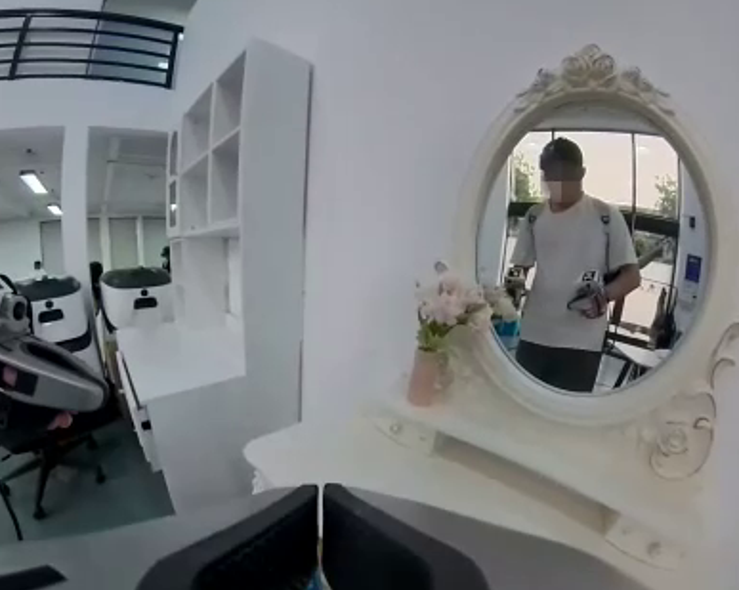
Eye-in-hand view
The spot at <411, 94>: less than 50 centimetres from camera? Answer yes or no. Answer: no
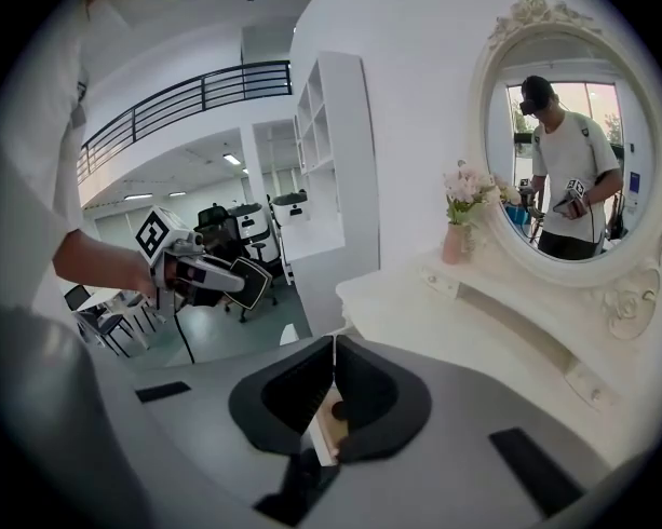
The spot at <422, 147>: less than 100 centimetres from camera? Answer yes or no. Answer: yes
